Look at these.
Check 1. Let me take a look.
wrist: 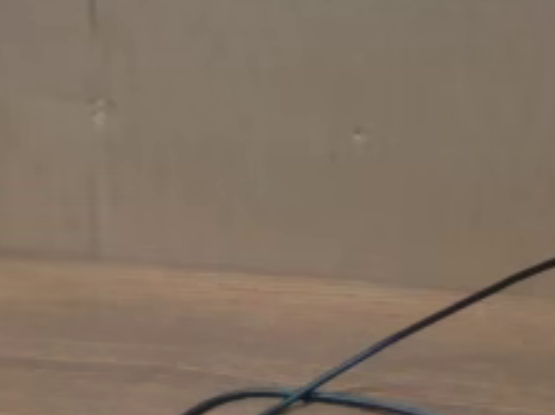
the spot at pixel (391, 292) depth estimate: 63 cm
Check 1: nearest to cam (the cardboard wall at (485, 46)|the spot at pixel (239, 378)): The spot at pixel (239, 378)
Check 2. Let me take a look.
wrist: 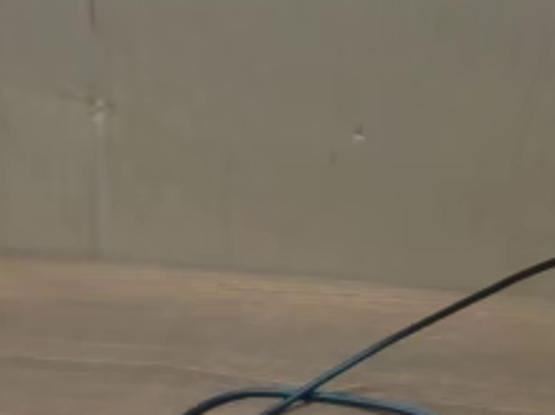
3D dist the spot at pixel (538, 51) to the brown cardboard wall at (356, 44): 12 cm
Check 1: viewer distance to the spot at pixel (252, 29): 59 cm
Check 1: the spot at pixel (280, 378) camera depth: 49 cm
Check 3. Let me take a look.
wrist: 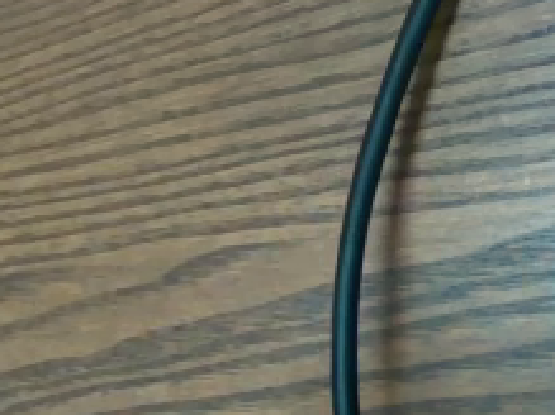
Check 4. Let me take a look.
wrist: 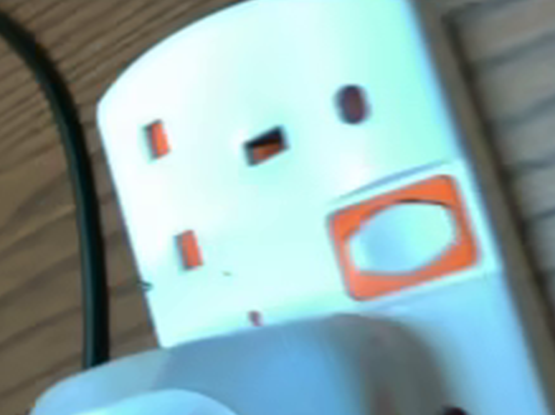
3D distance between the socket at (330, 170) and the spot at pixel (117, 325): 8 cm
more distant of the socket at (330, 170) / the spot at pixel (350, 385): The socket at (330, 170)
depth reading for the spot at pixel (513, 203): 15 cm
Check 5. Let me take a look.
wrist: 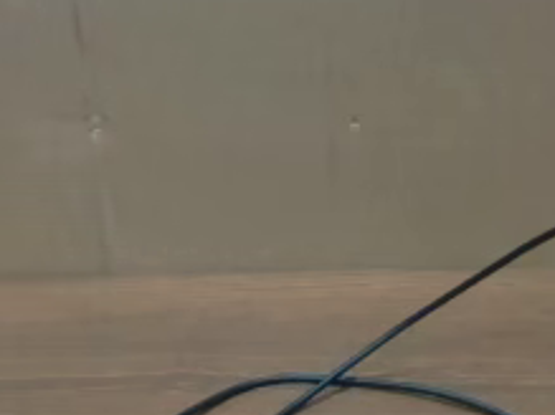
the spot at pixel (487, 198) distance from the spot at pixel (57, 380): 33 cm
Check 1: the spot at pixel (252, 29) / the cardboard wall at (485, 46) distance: 16 cm
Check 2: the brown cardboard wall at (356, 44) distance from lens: 59 cm
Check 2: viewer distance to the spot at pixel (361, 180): 61 cm
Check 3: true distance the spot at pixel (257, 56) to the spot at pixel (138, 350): 7 cm
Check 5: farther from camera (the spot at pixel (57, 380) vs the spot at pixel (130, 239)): The spot at pixel (130, 239)
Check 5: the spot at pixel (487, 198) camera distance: 61 cm
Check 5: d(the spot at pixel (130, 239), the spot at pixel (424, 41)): 27 cm
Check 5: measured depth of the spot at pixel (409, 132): 60 cm
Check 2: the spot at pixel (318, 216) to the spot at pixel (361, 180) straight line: 4 cm
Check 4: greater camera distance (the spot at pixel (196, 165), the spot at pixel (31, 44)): The spot at pixel (31, 44)
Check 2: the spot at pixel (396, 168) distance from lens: 61 cm
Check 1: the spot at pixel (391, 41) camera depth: 58 cm
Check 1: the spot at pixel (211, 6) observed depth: 59 cm
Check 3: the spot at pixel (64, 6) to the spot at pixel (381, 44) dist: 9 cm
